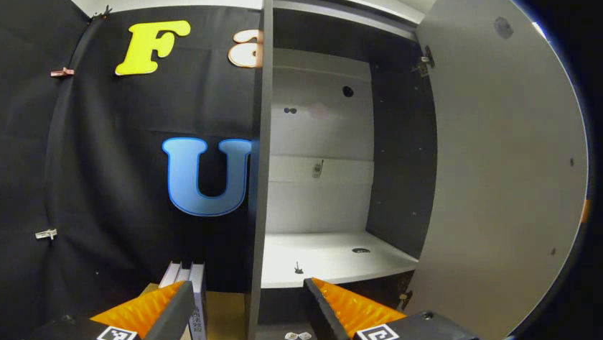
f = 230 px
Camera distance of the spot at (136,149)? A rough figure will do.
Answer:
64 centimetres
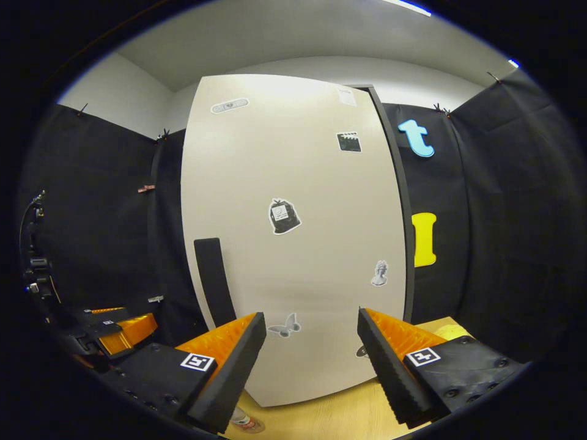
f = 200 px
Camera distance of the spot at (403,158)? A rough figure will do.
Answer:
91 centimetres
